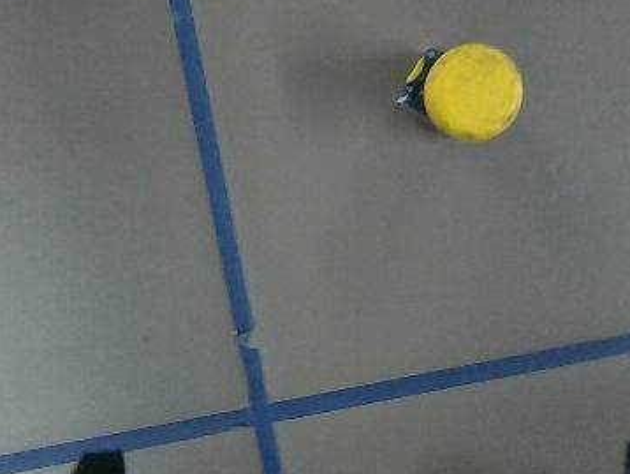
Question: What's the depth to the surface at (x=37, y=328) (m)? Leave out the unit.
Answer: 0.408

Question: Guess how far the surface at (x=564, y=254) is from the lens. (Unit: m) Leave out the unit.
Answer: 0.409

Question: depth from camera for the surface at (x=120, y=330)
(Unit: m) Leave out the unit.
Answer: 0.410

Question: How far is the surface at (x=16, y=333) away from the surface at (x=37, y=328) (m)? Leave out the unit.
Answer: 0.011

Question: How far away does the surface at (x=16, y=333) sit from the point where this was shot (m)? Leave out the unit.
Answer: 0.409

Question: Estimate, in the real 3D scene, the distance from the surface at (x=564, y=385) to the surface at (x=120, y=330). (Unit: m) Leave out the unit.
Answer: 0.225

